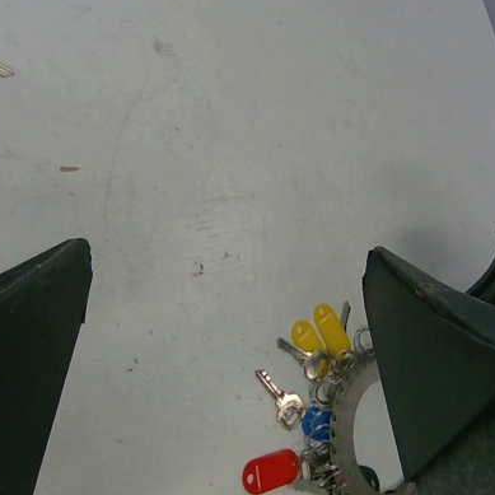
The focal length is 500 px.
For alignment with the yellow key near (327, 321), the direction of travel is right.
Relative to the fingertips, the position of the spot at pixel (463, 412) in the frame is lower.
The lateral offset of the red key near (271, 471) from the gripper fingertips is 0.026 metres right.
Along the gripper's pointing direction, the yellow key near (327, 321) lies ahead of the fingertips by 0.102 metres.
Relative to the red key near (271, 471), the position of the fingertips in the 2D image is higher.
